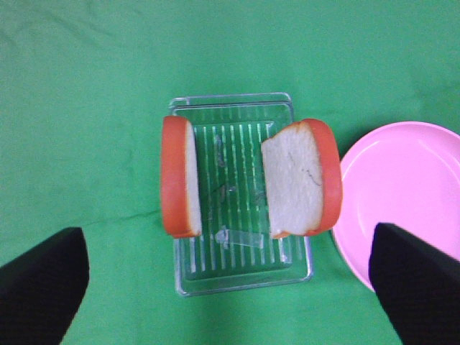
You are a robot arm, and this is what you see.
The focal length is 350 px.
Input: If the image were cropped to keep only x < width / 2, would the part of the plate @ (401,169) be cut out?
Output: Yes.
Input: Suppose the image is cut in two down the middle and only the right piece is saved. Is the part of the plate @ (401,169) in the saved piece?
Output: Yes.
